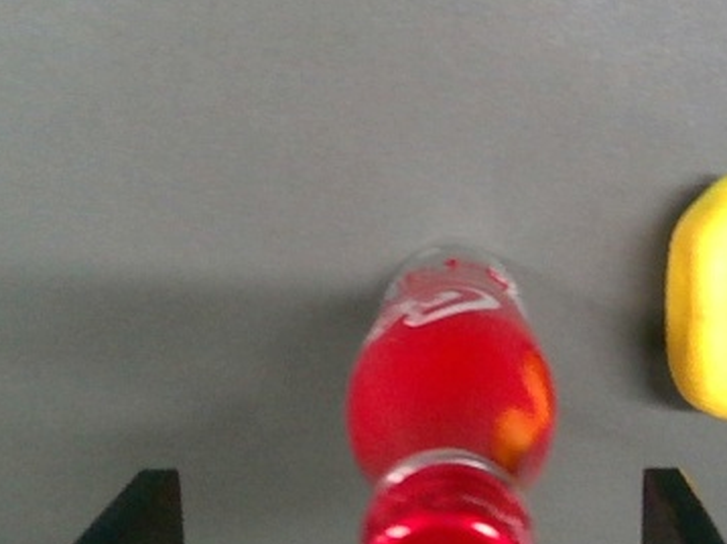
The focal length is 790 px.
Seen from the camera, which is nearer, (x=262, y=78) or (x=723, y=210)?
(x=723, y=210)

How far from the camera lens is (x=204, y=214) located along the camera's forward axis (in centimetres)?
30.2

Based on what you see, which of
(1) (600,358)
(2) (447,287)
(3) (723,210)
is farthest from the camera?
(1) (600,358)

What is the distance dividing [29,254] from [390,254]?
137 mm

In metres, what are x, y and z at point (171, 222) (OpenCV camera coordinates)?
(-0.071, -0.019, 0.304)

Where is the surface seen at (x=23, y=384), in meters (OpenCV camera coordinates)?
(-0.130, 0.043, 0.321)

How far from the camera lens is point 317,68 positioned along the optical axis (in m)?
0.29

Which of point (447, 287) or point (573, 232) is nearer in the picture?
point (447, 287)

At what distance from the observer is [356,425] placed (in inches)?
7.21

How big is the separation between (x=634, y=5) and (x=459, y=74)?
69mm

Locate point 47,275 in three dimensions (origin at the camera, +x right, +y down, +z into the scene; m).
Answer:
(-0.119, 0.000, 0.312)

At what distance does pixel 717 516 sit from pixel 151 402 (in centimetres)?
22.7

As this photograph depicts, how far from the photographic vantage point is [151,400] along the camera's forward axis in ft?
1.04

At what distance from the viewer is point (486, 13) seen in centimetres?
27.9

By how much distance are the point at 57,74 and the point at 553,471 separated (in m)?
0.24

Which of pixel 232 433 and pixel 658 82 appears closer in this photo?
pixel 658 82

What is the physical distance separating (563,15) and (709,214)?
3.54 inches

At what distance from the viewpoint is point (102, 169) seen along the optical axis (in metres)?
0.30

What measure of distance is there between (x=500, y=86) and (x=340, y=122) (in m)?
0.06

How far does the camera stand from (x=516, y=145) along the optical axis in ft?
0.94

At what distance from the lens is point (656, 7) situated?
0.27 m

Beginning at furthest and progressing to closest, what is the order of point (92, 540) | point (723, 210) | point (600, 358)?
point (600, 358) > point (723, 210) > point (92, 540)

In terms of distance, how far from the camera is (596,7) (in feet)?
0.90
